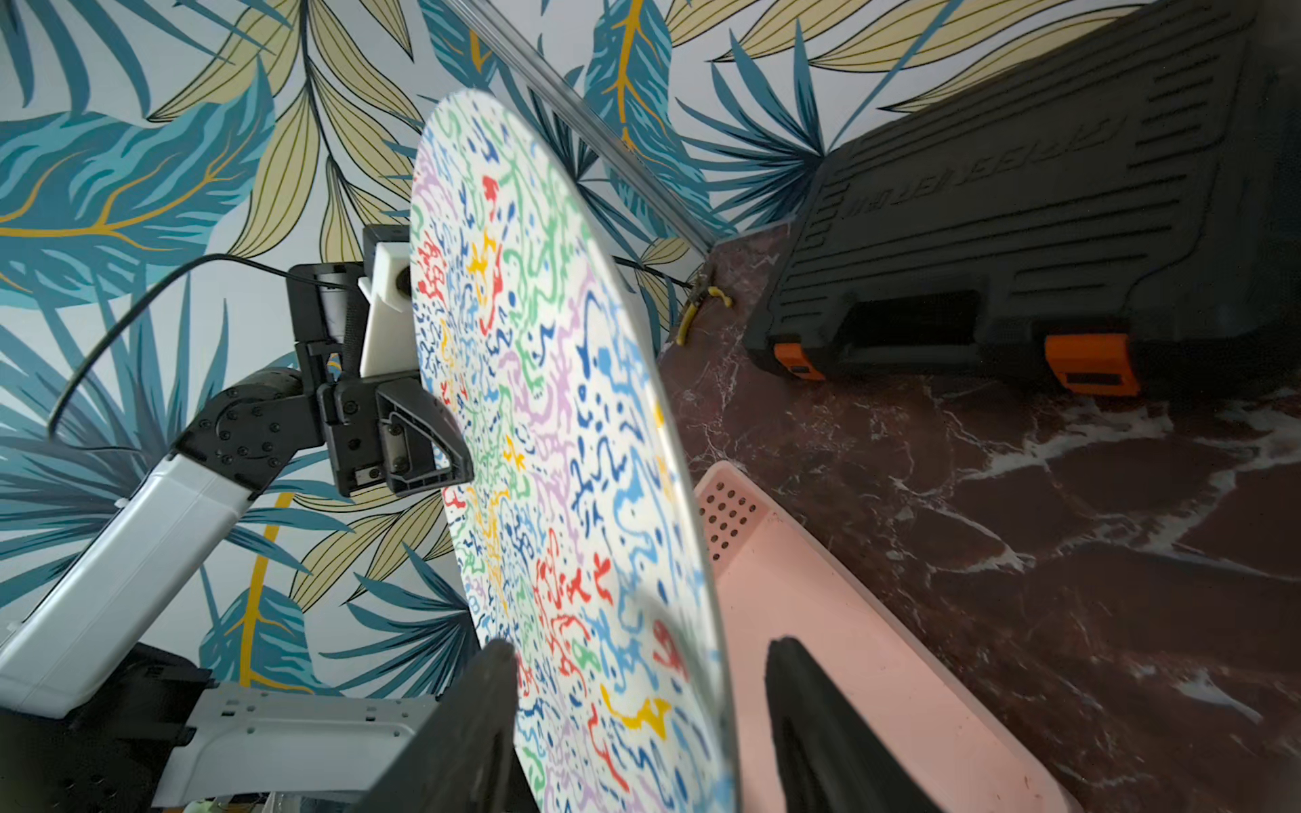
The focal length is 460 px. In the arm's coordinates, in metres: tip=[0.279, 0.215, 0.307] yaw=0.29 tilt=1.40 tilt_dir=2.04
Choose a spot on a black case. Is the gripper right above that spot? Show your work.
Black case: at (1020, 211)
Where the gripper would land: (653, 665)
Offset right in the image ≈ 0.174 m
Offset up in the image ≈ 0.294 m
Image right, in the arm's axes = (cos(yaw), sin(yaw)) = (cos(0.29), sin(0.29)) = (0.958, 0.286)
Image up, in the arm's axes = (-sin(yaw), cos(yaw)) = (-0.286, 0.958)
Move = offset right · image right + offset up · image up = 0.174 · (0.958, 0.286) + 0.294 · (-0.286, 0.958) = (0.083, 0.331) m
Goal = tip + move = (0.279, 0.215) + (0.083, 0.331) = (0.362, 0.546) m
Length of the move = √(0.083² + 0.331²) = 0.341 m
Lined up (within 0.02 m)? 0.341 ≥ 0.02, so no
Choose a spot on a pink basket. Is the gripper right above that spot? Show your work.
Pink basket: at (844, 632)
Where the gripper would land: (653, 665)
Offset right in the image ≈ -0.078 m (as if seen from straight overhead; perspective puts the point's pixel right of the landing spot)
Offset up in the image ≈ 0.120 m
Image right, in the arm's axes = (cos(yaw), sin(yaw)) = (cos(0.29), sin(0.29)) = (0.958, 0.286)
Image up, in the arm's axes = (-sin(yaw), cos(yaw)) = (-0.286, 0.958)
Move = offset right · image right + offset up · image up = -0.078 · (0.958, 0.286) + 0.120 · (-0.286, 0.958) = (-0.109, 0.093) m
Goal = tip + move = (0.279, 0.215) + (-0.109, 0.093) = (0.170, 0.308) m
Length of the move = √((-0.109)² + 0.093²) = 0.143 m
Lined up (within 0.02 m)? 0.143 ≥ 0.02, so no
